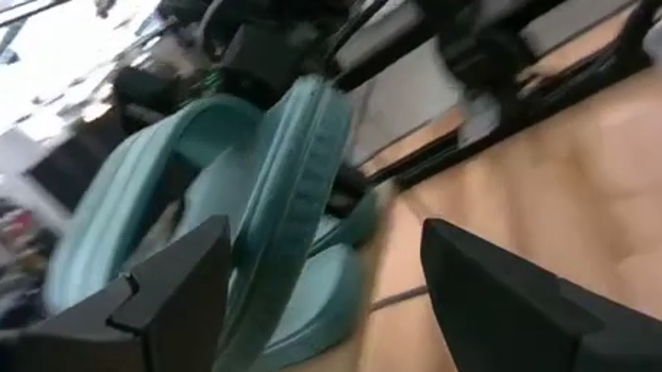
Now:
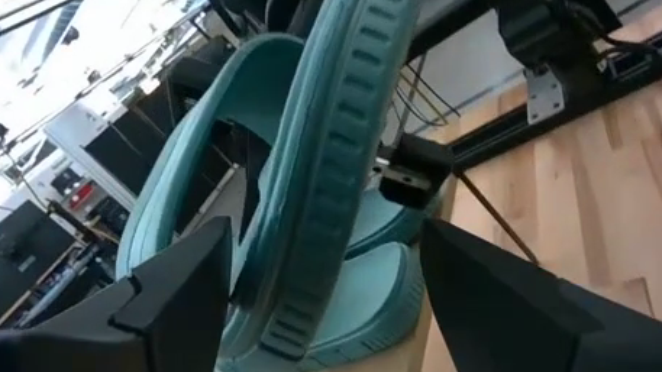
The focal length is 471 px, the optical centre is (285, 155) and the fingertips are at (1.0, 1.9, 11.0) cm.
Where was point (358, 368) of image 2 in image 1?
[300, 370]
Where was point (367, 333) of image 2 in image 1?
[307, 336]
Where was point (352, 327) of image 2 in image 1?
[293, 330]
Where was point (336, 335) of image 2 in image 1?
[278, 339]
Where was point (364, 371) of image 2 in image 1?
out of view
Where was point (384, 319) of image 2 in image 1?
[322, 322]
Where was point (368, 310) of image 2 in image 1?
[309, 313]
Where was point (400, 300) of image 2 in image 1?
[337, 303]
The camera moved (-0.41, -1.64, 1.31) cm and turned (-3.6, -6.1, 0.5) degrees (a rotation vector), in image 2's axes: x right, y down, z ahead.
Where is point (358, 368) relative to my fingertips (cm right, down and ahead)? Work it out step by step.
Same point in image 1: (300, 370)
Lens distortion: small
Corrected for the turn = (300, 370) rotated by (3.6, 6.1, -0.5) degrees = (351, 337)
Disparity in y = 337 - 368 = -31 px
Pixels from centre = 337 - 155 = 182 px
Depth = (focal length × move down - pixels from centre × move ahead) / disparity = (471 × (-1.64) - 182 × 1.31) / (-31) = (-772.44 - 238.42) / (-31) = -1010.86 / (-31) = 32.6 cm
Right of the camera ≈ 5.1 cm
Down from the camera ≈ 14.9 cm
From the fingertips = (right, down, depth) - fingertips = (5.1, 14.9, 32.6) - (1.0, 1.9, 11.0) = (4.1, 13.0, 21.6) cm
Between the fingers? no
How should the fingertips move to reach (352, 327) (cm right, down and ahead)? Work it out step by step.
Same point in image 1: (293, 330)
Lens distortion: small
Corrected for the turn = (293, 330) rotated by (3.6, 6.1, -0.5) degrees = (344, 298)
Disparity in y = 298 - 327 = -29 px
Pixels from centre = 298 - 155 = 143 px
Depth = (focal length × move down - pixels from centre × move ahead) / disparity = (471 × (-1.64) - 143 × 1.31) / (-29) = (-772.44 - 187.33) / (-29) = -959.77 / (-29) = 33.1 cm
Right of the camera = (x - centre x) × depth / focal length = (352 - 285) × 33.1 / 471 = 4.7 cm
Down from the camera = (y - centre y) × depth / focal length = (327 - 155) × 33.1 / 471 = 12.1 cm
From the fingertips = (right, down, depth) - fingertips = (4.7, 12.1, 33.1) - (1.0, 1.9, 11.0) = (3.7, 10.2, 22.1) cm
Between the fingers? no
